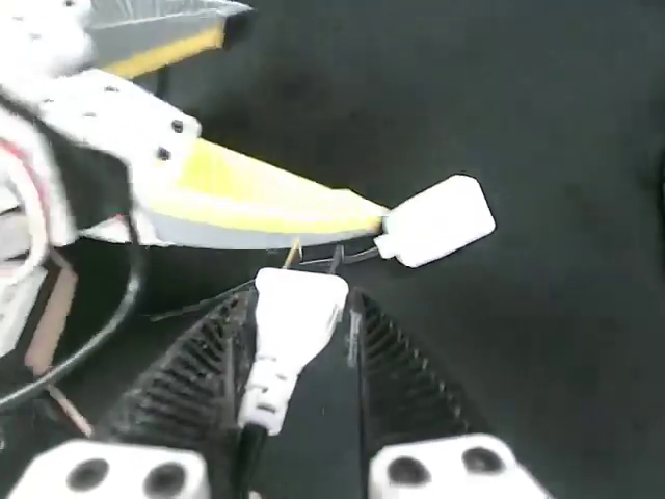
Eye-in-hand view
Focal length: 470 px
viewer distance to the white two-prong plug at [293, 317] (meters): 0.127
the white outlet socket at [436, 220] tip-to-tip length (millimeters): 58
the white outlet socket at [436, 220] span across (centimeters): 3.3
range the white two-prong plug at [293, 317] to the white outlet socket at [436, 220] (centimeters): 12.7
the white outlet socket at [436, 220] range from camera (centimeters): 23.3
